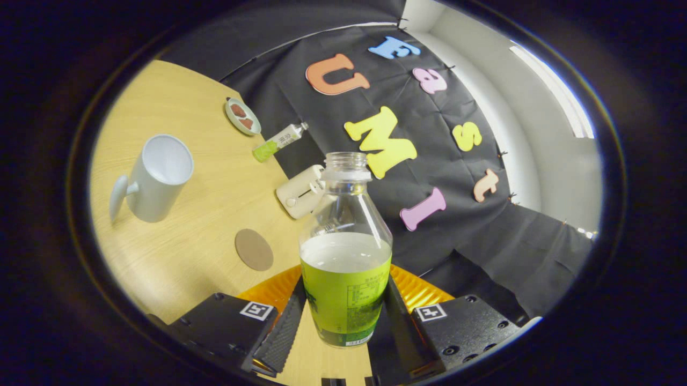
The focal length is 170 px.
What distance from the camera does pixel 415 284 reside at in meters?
0.097

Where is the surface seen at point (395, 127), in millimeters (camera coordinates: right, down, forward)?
(250, -420, 822)

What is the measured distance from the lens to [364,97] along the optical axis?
2.489 feet

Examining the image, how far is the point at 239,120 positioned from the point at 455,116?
1164 mm

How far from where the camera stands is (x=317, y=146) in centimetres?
78.7

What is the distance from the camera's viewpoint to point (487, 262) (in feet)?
2.147

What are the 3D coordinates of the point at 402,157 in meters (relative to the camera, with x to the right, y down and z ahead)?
(0.287, -0.234, 0.863)

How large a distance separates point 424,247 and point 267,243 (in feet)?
2.975

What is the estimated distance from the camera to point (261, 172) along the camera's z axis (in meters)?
0.558

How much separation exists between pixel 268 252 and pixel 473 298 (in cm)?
41.2

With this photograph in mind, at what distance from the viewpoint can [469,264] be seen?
0.742 meters

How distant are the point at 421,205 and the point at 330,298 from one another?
3.005 ft

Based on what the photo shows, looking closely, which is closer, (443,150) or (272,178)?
(272,178)

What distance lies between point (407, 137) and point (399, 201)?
40.2cm

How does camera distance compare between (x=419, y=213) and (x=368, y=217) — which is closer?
(x=368, y=217)

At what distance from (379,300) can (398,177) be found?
842mm

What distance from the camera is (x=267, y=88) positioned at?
642mm

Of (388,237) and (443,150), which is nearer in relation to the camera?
(388,237)

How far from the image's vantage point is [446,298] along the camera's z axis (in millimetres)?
74

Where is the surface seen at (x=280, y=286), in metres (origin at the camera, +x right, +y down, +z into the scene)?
(-0.047, 0.071, 0.097)

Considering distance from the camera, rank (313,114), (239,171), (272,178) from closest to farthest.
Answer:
(239,171)
(272,178)
(313,114)

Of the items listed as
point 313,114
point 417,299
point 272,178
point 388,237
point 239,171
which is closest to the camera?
point 417,299

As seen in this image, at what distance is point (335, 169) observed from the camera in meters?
0.105
